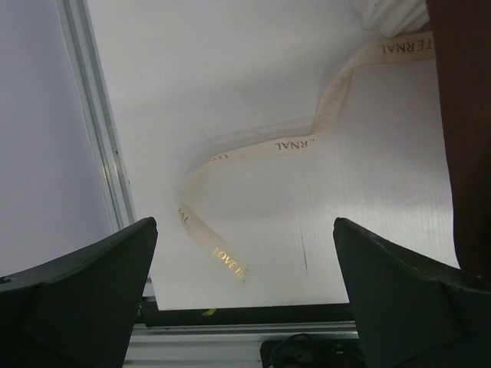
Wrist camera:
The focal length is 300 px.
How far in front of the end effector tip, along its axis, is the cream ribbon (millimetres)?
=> 207
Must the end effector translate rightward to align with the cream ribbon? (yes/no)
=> Yes.
